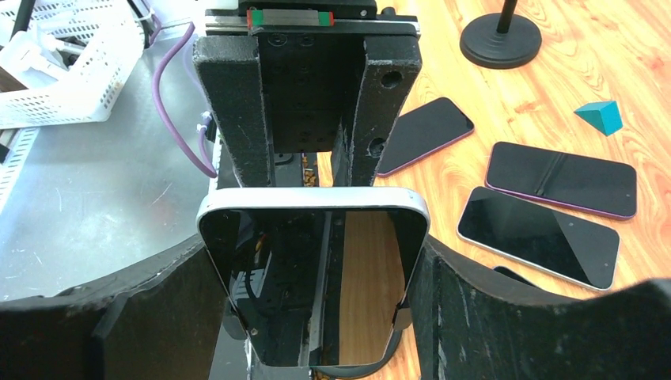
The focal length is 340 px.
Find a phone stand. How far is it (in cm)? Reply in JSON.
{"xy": [502, 39], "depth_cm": 49.2}
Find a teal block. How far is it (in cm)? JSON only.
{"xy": [600, 112], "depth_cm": 40.0}
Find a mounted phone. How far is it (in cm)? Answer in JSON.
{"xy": [313, 247], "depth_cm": 11.1}
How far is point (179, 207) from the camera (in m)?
0.454
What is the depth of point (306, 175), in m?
0.458
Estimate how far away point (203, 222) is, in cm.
9.7
